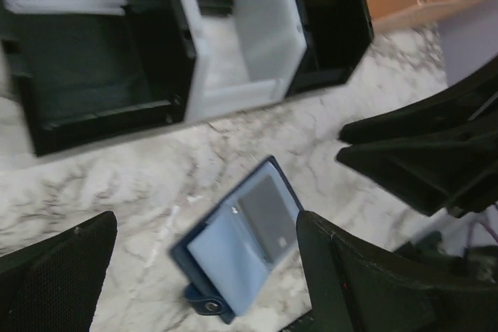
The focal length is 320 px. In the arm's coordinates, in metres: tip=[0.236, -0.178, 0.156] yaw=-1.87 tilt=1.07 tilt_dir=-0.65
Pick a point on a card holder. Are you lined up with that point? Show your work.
Card holder: pixel (228, 253)
Spot straight below the gripper: (121, 213)
Offset right in the image ≈ 0.105 m
Offset up in the image ≈ -0.042 m
Image right, in the arm's axes = (cos(yaw), sin(yaw)) = (cos(-1.87), sin(-1.87)) = (-0.295, -0.956)
Image up, in the arm's axes = (-sin(yaw), cos(yaw)) = (0.956, -0.295)
Move = offset right · image right + offset up · image up = 0.105 · (-0.295, -0.956) + (-0.042) · (0.956, -0.295) = (-0.071, -0.088) m
Target = tip + move = (0.236, -0.178) + (-0.071, -0.088) = (0.165, -0.266) m
Length of the move = √((-0.071)² + (-0.088)²) = 0.113 m
Lined up (within 0.02 m)? 0.113 ≥ 0.02, so no
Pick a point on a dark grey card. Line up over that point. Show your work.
Dark grey card: pixel (262, 206)
Spot straight below the gripper: (121, 213)
Offset right in the image ≈ 0.149 m
Offset up in the image ≈ 0.005 m
Image right, in the arm's axes = (cos(yaw), sin(yaw)) = (cos(-1.87), sin(-1.87)) = (-0.295, -0.956)
Image up, in the arm's axes = (-sin(yaw), cos(yaw)) = (0.956, -0.295)
Move = offset right · image right + offset up · image up = 0.149 · (-0.295, -0.956) + 0.005 · (0.956, -0.295) = (-0.039, -0.144) m
Target = tip + move = (0.236, -0.178) + (-0.039, -0.144) = (0.197, -0.322) m
Length of the move = √((-0.039)² + (-0.144)²) = 0.149 m
Lined up to begin with (within 0.02 m)? 0.149 ≥ 0.02, so no
